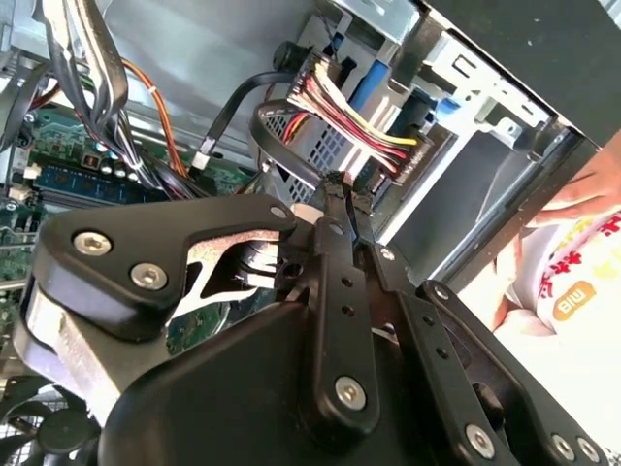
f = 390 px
> the spot at pixel (193, 165) or the black connector at (404, 161) nearer to camera
The black connector at (404, 161).
> Given 40 millimetres, is the spot at pixel (533, 402) nearer the camera than that?
Nope.
> Find the distance between the spot at pixel (244, 25) and the camera. (Unit: millimeters) No need to be exact. Write numbers in words.
Two hundred sixty-five millimetres.
> What is the distance between the spot at pixel (354, 384) and the black connector at (404, 161), measured point to point? (Unit: millimeters) No need to be exact. Write numbers in words.
One hundred twenty-eight millimetres.
> Is the spot at pixel (505, 374) nearer the camera than the spot at pixel (451, 229) is?
Yep.
> From where this photo was taken, how far away is the spot at pixel (146, 193)? (Unit: millimeters) No need to be exact. Write numbers in words.
Two hundred ninety-one millimetres.
> Q: distance between the spot at pixel (193, 165) and the spot at pixel (533, 402)? (Unit: millimeters) No need to be exact. Write numbers in words.
Two hundred twenty-five millimetres.
> At what distance from the camera does the spot at pixel (354, 384) appear? (Unit: millimeters) No need to be exact. Write numbers in words.
Sixty-five millimetres.
